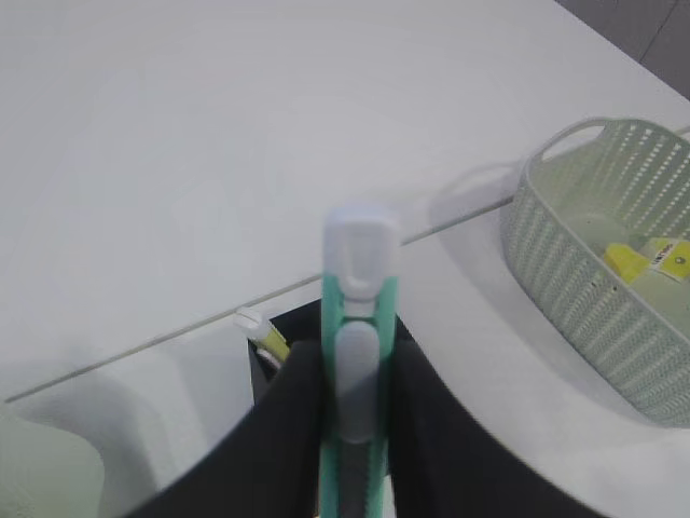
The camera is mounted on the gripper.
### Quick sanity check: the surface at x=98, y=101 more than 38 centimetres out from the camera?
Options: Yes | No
Yes

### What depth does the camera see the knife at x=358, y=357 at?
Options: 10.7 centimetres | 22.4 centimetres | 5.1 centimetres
10.7 centimetres

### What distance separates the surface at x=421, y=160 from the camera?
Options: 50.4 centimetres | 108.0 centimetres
50.4 centimetres

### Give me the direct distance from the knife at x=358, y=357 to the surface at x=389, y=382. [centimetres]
0.9 centimetres

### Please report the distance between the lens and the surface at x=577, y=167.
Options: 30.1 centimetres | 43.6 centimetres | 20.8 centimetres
43.6 centimetres

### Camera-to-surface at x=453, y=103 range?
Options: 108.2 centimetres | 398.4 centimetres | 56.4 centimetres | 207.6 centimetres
56.4 centimetres

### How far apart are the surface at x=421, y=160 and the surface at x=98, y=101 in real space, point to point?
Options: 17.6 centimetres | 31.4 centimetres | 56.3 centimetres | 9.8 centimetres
31.4 centimetres

